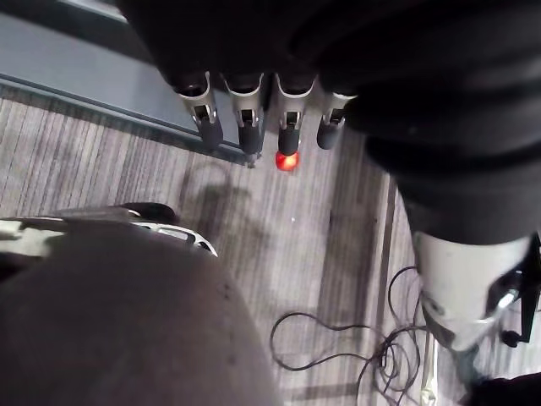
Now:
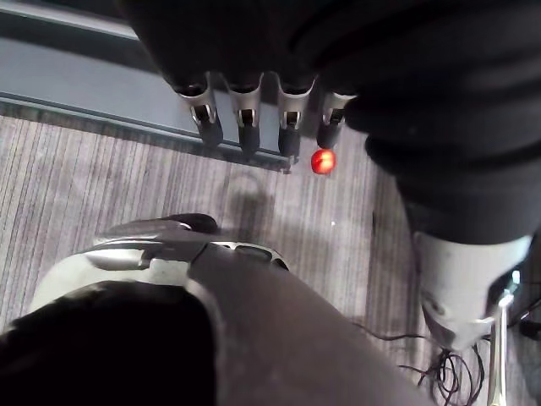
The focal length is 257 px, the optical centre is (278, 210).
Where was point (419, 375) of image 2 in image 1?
[363, 362]
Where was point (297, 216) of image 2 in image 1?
[258, 211]
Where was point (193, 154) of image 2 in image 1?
[153, 140]
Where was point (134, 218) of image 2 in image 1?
[83, 204]
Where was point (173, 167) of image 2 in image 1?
[130, 152]
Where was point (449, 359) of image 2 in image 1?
[390, 347]
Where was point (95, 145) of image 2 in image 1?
[41, 122]
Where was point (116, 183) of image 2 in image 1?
[63, 166]
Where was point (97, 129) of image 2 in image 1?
[44, 105]
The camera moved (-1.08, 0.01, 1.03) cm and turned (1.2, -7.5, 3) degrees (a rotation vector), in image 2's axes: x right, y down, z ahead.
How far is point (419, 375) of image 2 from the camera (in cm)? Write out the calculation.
In image 1: (363, 362)
Lens distortion: small
With the camera's turn undone = (363, 362) rotated by (-1.2, 7.5, -3) degrees = (412, 372)
Parallax in x = 412 − 419 = -7 px, too small to triangulate
Estimated depth ≈ 67.0 cm
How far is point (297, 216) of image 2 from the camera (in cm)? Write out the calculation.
In image 1: (258, 211)
Lens distortion: small
With the camera's turn undone = (258, 211) rotated by (-1.2, 7.5, -3) degrees = (292, 217)
Parallax in x = 292 − 297 = -5 px, too small to triangulate
Estimated depth ≈ 62.0 cm
